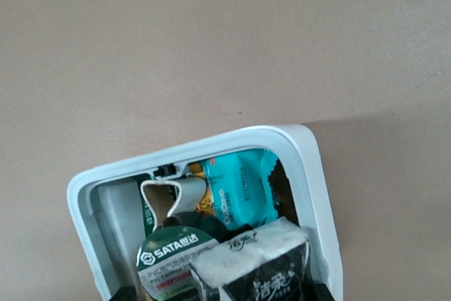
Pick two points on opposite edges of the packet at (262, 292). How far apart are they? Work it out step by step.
Real size ≈ 5.0 cm
Endpoints: (201, 296), (306, 290)
Size in the image = √((306 - 201)² + (296 - 290)²) = 105 px
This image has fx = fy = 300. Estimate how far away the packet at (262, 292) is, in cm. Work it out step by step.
Distance = focal length · real size / size in the image = 300 · 5.0 / 105 = 14.3 cm
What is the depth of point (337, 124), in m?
0.241
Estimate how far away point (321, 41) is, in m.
0.231
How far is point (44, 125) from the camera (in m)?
0.344
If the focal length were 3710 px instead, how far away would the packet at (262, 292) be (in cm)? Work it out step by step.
Distance = focal length · real size / size in the image = 3710 · 5.0 / 105 = 176.7 cm
